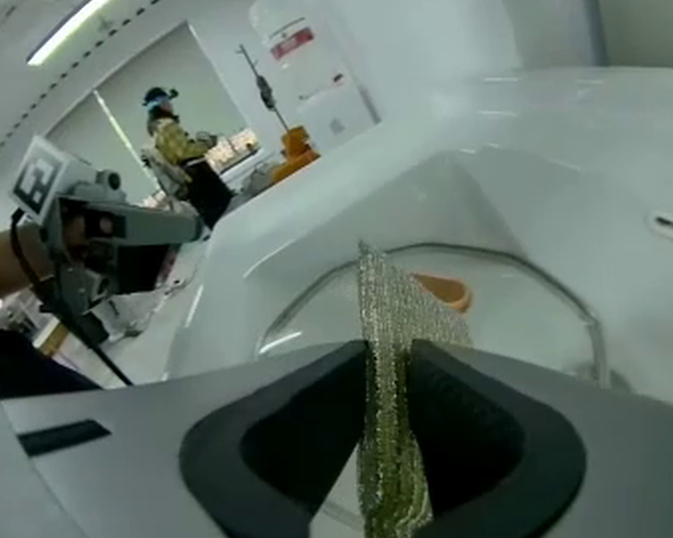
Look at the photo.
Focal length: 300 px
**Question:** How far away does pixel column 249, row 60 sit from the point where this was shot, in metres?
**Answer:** 3.143m from the camera.

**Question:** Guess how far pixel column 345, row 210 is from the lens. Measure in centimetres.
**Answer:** Approximately 38.6cm.

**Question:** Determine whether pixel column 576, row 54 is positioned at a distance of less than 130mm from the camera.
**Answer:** No.

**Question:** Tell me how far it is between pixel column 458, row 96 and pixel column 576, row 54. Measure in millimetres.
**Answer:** Just about 198mm.

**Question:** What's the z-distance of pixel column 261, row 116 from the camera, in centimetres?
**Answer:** 370.6cm from the camera.

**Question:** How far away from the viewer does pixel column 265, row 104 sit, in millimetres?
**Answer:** Somewhere near 3351mm.

